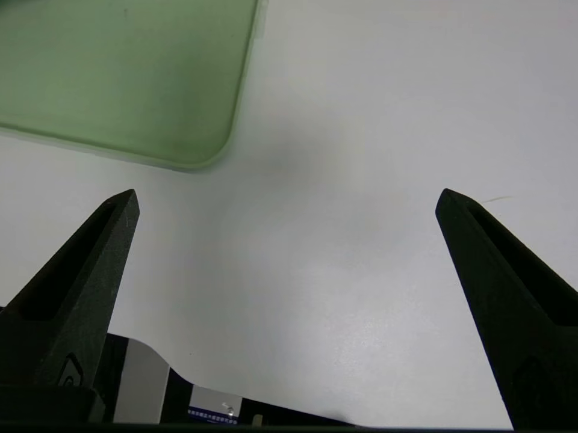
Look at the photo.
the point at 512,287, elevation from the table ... 22 cm
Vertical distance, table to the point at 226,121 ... 0 cm
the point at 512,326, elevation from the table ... 22 cm
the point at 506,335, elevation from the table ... 21 cm
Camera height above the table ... 30 cm
